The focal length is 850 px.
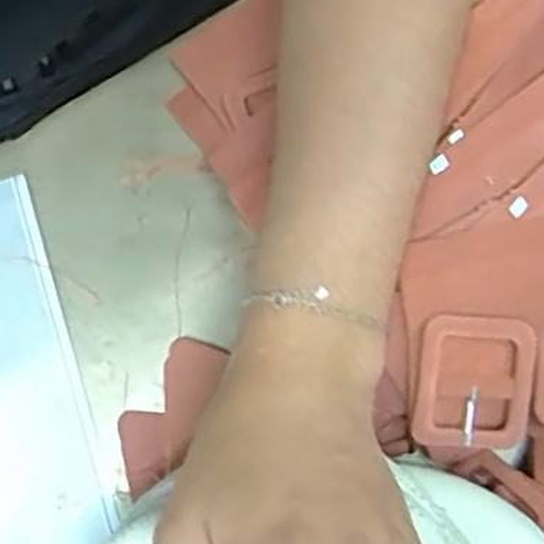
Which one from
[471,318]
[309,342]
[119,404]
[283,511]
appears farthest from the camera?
[119,404]

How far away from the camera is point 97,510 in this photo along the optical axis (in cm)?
34.4

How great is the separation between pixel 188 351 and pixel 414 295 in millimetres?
102

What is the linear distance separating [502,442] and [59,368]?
183 millimetres

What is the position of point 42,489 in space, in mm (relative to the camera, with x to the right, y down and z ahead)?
(-93, 88, 346)

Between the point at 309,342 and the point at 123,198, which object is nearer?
the point at 309,342

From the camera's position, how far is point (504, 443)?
1.080 ft

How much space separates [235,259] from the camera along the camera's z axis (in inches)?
14.54

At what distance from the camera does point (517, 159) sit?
342 millimetres

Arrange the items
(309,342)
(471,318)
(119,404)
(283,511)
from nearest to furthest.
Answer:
(283,511) < (309,342) < (471,318) < (119,404)

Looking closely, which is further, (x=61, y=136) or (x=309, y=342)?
(x=61, y=136)

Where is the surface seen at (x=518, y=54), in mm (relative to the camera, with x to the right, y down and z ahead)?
(105, -92, 357)

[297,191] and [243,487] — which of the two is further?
[297,191]

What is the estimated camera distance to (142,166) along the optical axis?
0.378 metres

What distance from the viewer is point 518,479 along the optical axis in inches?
13.14

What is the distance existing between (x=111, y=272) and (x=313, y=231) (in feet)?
0.404

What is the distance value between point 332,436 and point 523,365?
0.342ft

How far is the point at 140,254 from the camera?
370 millimetres

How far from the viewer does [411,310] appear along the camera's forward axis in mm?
322

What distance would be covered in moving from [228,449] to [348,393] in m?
0.047

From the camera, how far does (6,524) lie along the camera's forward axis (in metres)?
0.343

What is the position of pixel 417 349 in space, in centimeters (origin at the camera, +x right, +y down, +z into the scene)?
(5.6, 3.0, 32.2)

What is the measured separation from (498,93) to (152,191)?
15.4 cm
